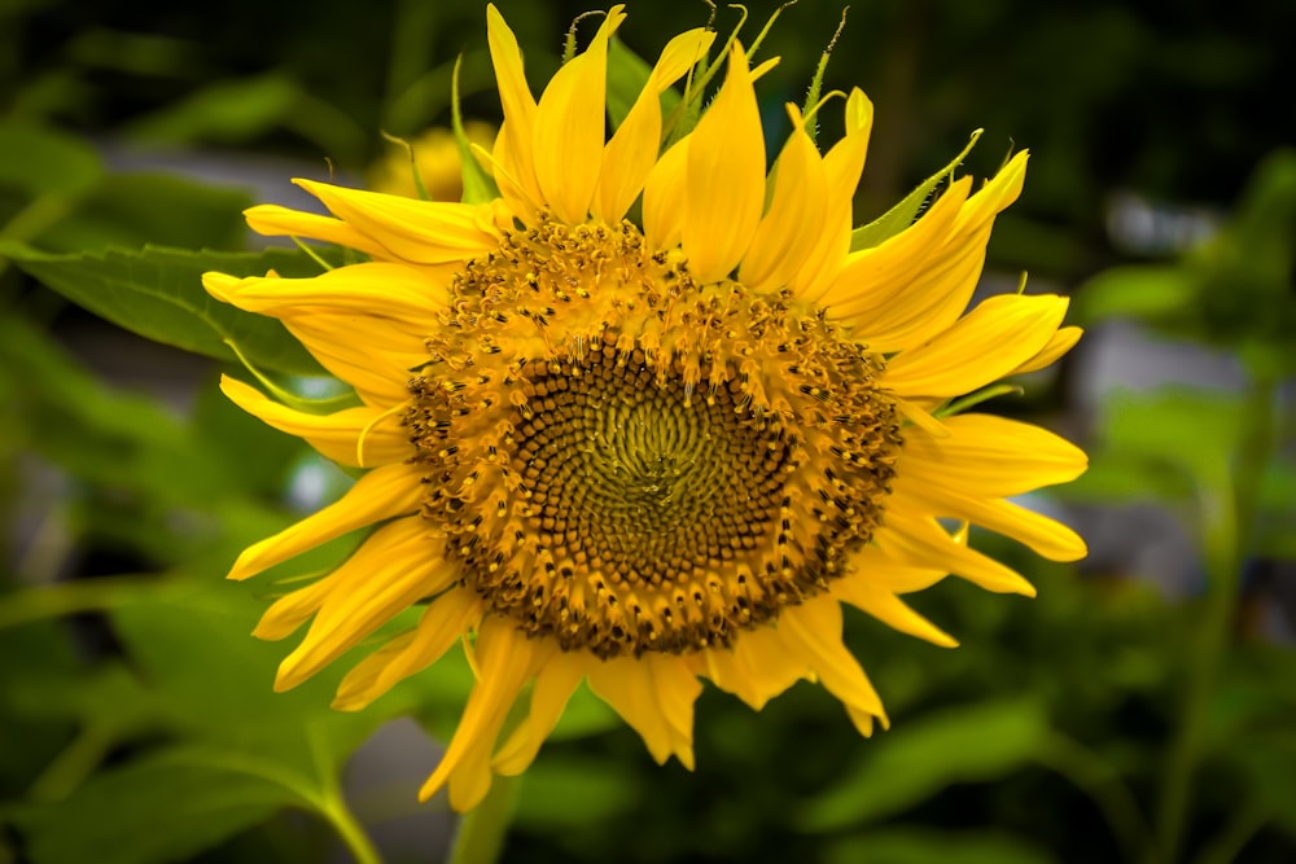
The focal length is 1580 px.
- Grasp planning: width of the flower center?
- Approximately 0.101 m
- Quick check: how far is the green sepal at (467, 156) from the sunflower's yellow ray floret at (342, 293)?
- Approximately 0.039 m
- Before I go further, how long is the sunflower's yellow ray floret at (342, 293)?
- Approximately 0.047 m
